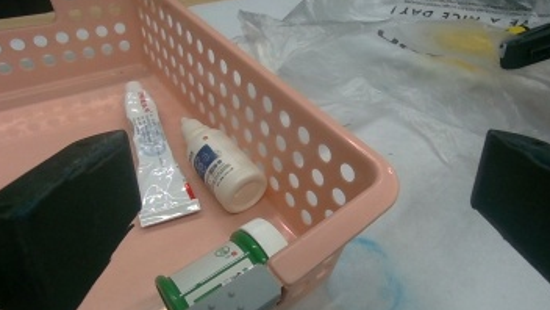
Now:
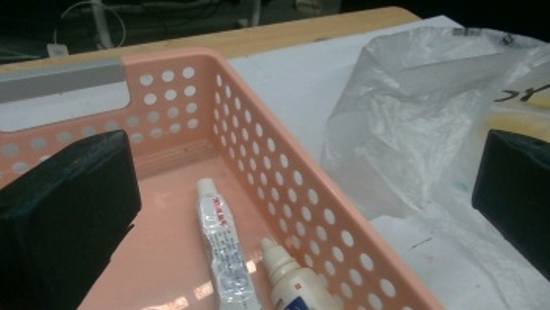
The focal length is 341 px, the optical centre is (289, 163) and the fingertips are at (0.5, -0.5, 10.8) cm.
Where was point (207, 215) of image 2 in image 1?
[130, 103]
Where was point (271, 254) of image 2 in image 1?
[186, 125]
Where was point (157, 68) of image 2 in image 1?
out of view
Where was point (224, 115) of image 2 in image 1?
[152, 31]
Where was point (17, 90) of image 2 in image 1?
out of view
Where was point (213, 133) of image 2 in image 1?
[145, 54]
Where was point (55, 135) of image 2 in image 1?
out of view
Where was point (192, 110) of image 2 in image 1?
[121, 31]
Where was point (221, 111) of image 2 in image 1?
[148, 28]
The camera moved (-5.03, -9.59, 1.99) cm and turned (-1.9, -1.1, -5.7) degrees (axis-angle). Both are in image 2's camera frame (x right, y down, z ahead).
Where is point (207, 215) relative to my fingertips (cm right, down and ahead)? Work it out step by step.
In image 1: (130, 103)
Lens distortion: small
Corrected for the turn = (130, 103) rotated by (1.9, 1.1, 5.7) degrees = (144, 77)
Shift in y = 77 - 215 = -138 px
Pixels from centre = 77 - 163 = -86 px
Depth = (focal length * move down - pixels from centre * move ahead) / shift = (341 * (-9.59) - (-86) * 1.99) / (-138) = (-3270.19 - (-171.14)) / (-138) = -3099.05 / (-138) = 22.5 cm
Right of the camera = (x - centre x) * depth / focal length = (207 - 289) * 22.5 / 341 = -5.4 cm
Down from the camera = (y - centre y) * depth / focal length = (215 - 163) * 22.5 / 341 = 3.4 cm
From the fingertips = (right, down, depth) - fingertips = (-5.4, 3.4, 22.5) - (0.5, -0.5, 10.8) = (-5.9, 3.9, 11.7) cm
Between the fingers? no
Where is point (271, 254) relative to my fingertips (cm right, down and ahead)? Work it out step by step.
In image 1: (186, 125)
Lens distortion: small
Corrected for the turn = (186, 125) rotated by (1.9, 1.1, 5.7) degrees = (197, 104)
Shift in y = 104 - 254 = -150 px
Pixels from centre = 104 - 163 = -59 px
Depth = (focal length * move down - pixels from centre * move ahead) / shift = (341 * (-9.59) - (-59) * 1.99) / (-150) = (-3270.19 - (-117.41)) / (-150) = -3152.78 / (-150) = 21.0 cm
Right of the camera = (x - centre x) * depth / focal length = (271 - 289) * 21.0 / 341 = -1.1 cm
Down from the camera = (y - centre y) * depth / focal length = (254 - 163) * 21.0 / 341 = 5.6 cm
From the fingertips = (right, down, depth) - fingertips = (-1.1, 5.6, 21.0) - (0.5, -0.5, 10.8) = (-1.6, 6.1, 10.2) cm
Between the fingers? no
